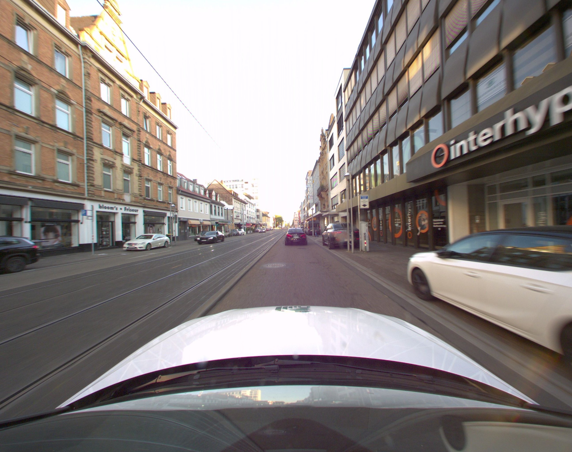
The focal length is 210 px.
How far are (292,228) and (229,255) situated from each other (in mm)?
7847

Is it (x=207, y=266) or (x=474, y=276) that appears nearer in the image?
(x=474, y=276)

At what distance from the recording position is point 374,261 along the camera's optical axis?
877 cm

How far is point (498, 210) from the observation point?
846 cm

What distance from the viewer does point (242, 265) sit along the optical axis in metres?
8.44

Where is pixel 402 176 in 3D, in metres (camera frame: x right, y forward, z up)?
(5.22, 9.96, 2.24)

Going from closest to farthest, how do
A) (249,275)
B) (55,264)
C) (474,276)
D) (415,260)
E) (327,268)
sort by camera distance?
(474,276), (415,260), (249,275), (327,268), (55,264)

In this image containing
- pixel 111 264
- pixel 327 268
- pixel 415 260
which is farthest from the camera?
pixel 111 264

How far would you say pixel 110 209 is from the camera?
63.2 feet

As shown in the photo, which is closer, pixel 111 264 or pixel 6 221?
pixel 111 264

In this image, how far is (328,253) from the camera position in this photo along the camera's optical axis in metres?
12.0

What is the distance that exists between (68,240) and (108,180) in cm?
605

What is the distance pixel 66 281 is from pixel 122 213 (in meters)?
17.2

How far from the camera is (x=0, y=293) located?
5518 mm

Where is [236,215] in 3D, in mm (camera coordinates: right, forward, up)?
(-15900, 63754, 2721)

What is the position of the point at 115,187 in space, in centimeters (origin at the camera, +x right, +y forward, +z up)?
(-1619, 1987, 343)

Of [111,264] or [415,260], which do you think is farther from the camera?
[111,264]

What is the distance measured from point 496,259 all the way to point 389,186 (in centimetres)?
908

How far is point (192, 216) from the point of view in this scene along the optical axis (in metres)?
35.4

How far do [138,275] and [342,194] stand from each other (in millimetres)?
24915

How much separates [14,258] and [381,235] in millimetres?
20250

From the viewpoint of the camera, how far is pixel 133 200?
2213cm

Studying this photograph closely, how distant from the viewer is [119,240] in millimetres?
20168
